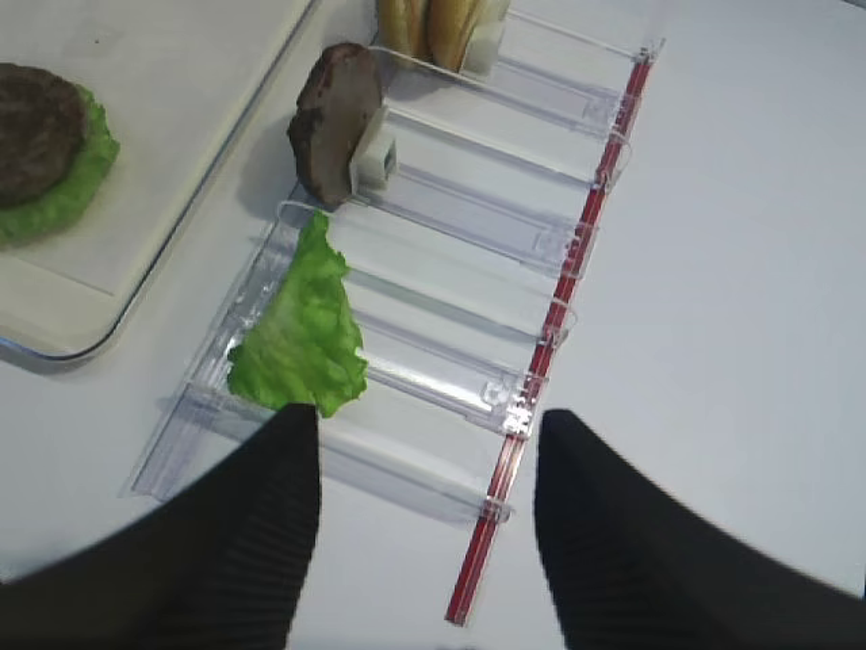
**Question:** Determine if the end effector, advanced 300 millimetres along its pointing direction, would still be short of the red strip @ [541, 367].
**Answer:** nope

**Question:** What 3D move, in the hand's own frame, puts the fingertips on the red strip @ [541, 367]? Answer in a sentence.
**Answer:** Shift 64 millimetres to the right, 110 millimetres down and 244 millimetres forward.

